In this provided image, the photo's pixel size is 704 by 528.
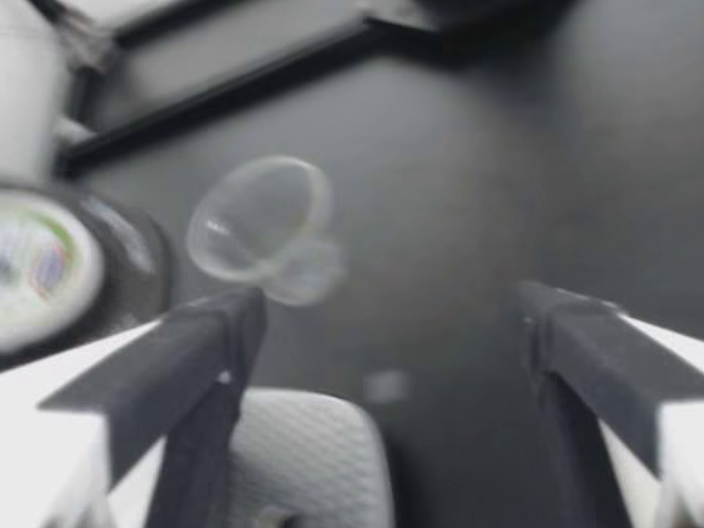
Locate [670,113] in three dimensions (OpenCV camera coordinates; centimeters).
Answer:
(20.1, -9.5, 48.1)

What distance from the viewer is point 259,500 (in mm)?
437

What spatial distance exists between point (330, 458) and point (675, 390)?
369 millimetres

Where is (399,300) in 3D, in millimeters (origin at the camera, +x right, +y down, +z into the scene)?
(31, 24, 500)

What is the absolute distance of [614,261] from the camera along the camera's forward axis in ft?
1.467

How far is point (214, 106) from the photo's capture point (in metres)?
0.696

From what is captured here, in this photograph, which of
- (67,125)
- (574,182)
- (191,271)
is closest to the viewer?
(574,182)

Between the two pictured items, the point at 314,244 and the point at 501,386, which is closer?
the point at 501,386

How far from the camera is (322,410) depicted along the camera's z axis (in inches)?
17.49

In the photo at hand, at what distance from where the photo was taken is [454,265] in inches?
19.51

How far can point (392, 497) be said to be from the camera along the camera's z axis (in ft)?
1.348

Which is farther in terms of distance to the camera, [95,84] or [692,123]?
[95,84]

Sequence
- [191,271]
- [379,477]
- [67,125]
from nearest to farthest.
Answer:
[379,477], [191,271], [67,125]

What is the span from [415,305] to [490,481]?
0.413 ft

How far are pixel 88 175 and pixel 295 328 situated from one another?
318 mm

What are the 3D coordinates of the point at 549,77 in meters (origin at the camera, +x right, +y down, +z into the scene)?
(0.139, -0.132, 0.542)

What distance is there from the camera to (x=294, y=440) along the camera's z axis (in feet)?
1.454

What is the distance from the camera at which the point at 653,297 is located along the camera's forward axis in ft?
1.396

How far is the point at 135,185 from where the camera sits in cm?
69.1

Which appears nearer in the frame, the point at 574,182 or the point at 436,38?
the point at 574,182

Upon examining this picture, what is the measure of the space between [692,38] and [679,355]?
0.489m

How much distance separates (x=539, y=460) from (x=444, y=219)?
7.04 inches

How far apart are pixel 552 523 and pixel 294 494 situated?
13.9 cm
